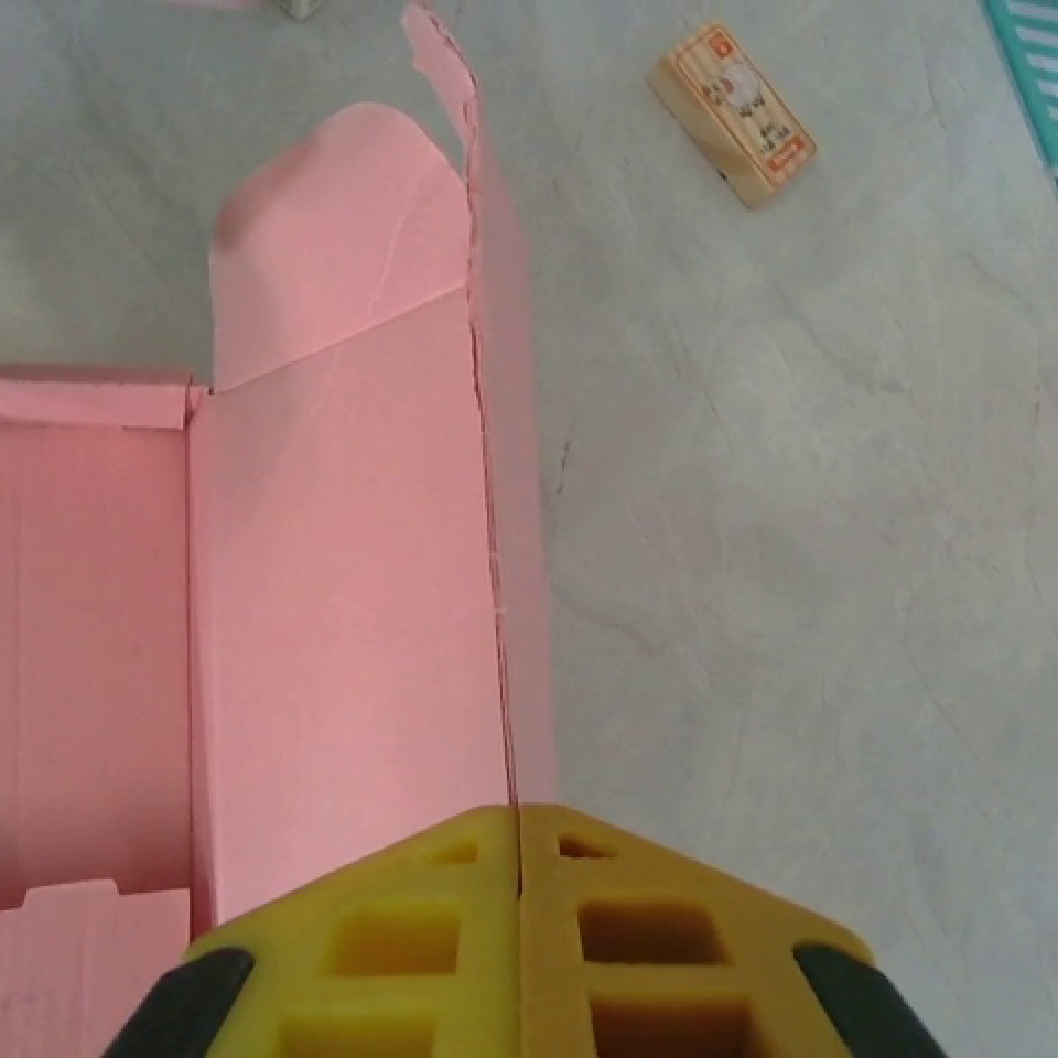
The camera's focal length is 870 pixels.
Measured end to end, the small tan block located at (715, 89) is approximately 5.9 cm.
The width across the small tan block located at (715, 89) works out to 3.3 cm.
